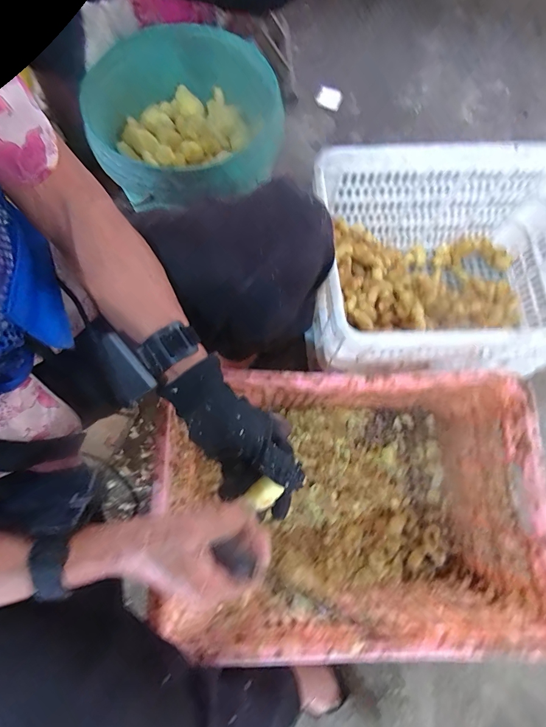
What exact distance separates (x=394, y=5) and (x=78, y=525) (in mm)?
1618

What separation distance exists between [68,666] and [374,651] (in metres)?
0.327

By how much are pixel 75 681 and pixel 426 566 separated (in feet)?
1.996

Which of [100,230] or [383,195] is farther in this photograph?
[383,195]

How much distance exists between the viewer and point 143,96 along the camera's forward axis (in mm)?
660

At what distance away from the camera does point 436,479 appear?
0.728 metres

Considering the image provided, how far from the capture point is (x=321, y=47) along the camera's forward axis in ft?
3.686

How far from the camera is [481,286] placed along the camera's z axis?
0.848m

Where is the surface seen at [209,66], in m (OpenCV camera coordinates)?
(-0.113, -0.528, 0.657)

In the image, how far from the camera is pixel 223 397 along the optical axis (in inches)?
14.11

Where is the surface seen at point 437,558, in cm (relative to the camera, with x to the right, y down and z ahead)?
(31.0, 36.7, 68.6)

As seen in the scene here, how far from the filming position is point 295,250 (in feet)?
1.240

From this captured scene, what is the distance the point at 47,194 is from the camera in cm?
31.1

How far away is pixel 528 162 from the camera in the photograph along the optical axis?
66.6cm

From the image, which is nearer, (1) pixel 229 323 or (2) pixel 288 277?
(2) pixel 288 277

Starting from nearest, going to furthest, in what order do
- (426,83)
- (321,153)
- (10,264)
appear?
(10,264) → (321,153) → (426,83)

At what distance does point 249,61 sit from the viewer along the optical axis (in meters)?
0.605

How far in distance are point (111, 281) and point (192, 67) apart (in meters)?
0.546

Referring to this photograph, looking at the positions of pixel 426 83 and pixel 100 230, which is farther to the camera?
pixel 426 83

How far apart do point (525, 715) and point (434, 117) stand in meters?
1.383

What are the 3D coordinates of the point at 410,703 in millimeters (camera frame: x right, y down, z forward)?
(239, 592, 631)

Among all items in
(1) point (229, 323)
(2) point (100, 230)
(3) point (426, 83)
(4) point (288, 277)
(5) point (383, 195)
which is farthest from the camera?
(3) point (426, 83)

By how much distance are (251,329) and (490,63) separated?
1.189 metres
